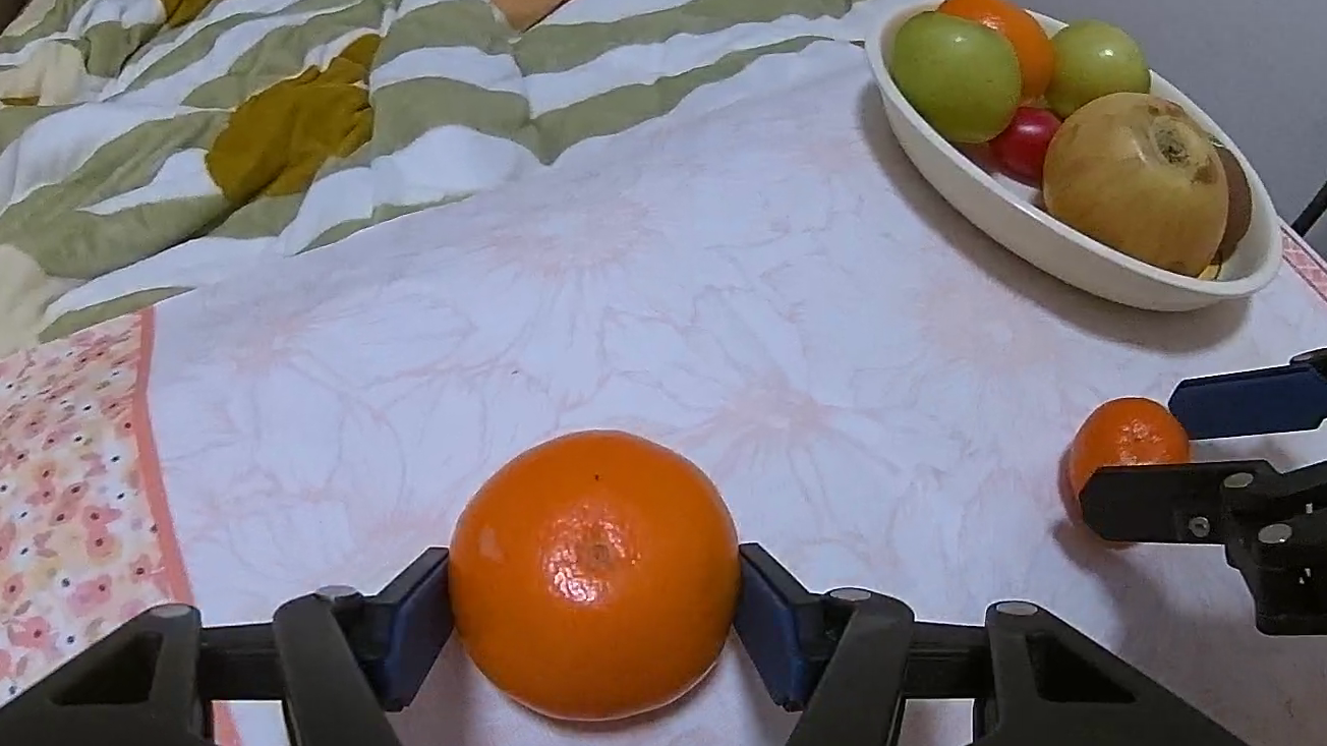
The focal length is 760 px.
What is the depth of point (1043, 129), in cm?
24.5
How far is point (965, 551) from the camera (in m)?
0.175
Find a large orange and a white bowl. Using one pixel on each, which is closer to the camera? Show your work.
Large orange: pixel (591, 565), depth ~ 12.5 cm
White bowl: pixel (1003, 207), depth ~ 21.0 cm
Depths: 12.5 < 21.0
Closer: large orange
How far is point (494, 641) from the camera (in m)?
0.128
